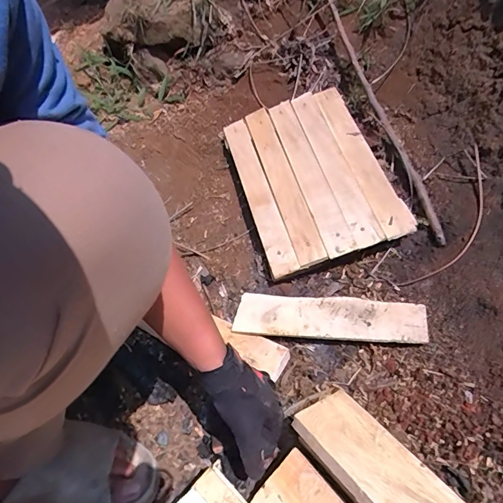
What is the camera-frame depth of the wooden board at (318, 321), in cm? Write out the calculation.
Opposite edges: (236, 311), (427, 324)
Actual span across the view: about 32.7 cm
Span in pixels = sqrt((427 - 236)^2 + (324 - 311)^2) = 191 px
Focal length: about 400 px
Distance = focal length * actual span / span in pixels = 400 * 32.7 / 191 = 68.5 cm
